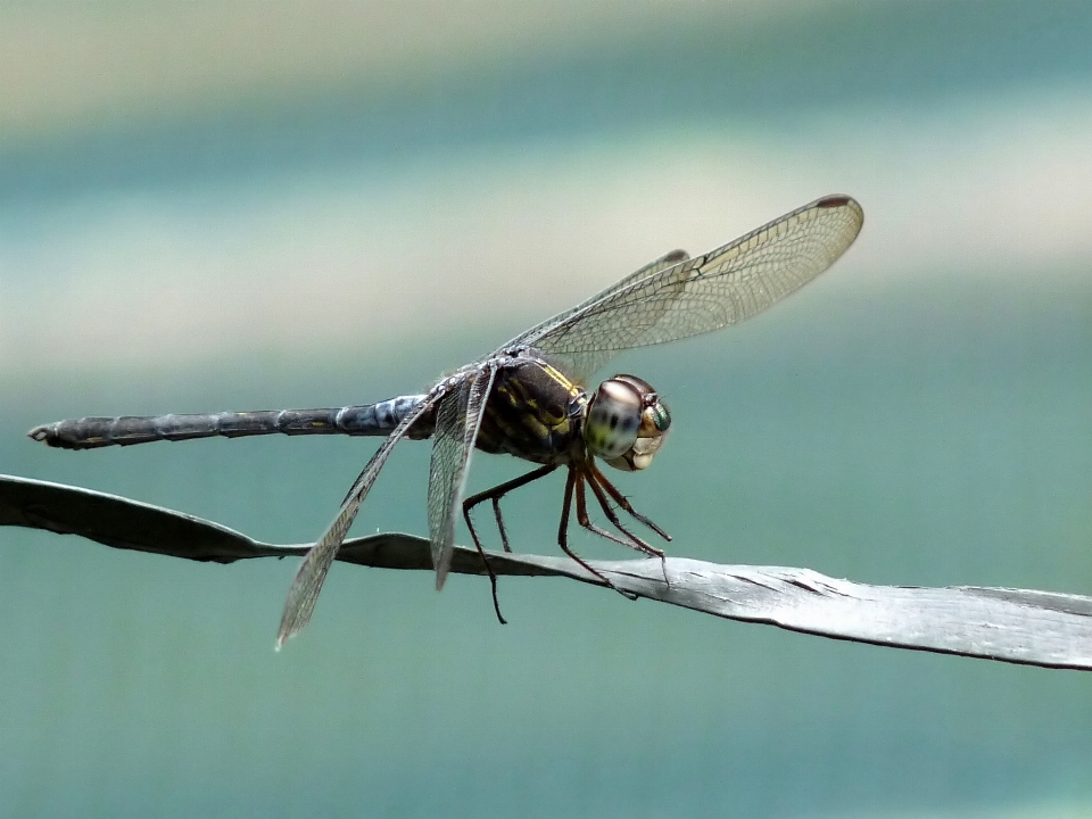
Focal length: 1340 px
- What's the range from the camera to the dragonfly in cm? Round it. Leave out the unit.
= 9
